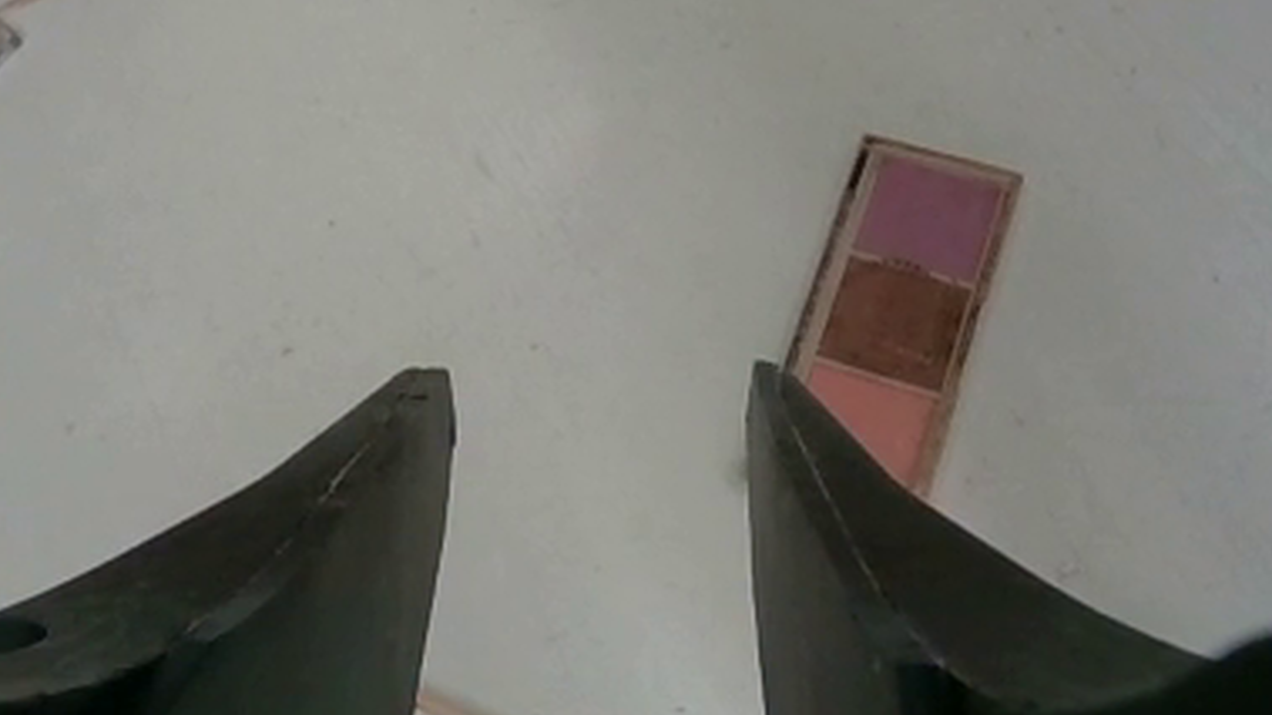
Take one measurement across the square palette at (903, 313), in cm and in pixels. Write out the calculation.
Actual span ≈ 4.4 cm
Opposite edges: (814, 286), (971, 334)
Apparent span = √((971 - 814)² + (334 - 286)²) = 164 px
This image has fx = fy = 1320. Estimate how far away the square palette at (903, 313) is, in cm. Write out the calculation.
Distance from the camera = focal length × actual span / apparent span = 1320 × 4.4 / 164 = 35.4 cm
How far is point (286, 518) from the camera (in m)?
0.098
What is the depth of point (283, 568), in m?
0.088
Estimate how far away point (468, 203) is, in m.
0.390
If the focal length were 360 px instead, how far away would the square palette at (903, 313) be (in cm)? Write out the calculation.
Distance from the camera = focal length × actual span / apparent span = 360 × 4.4 / 164 = 9.7 cm
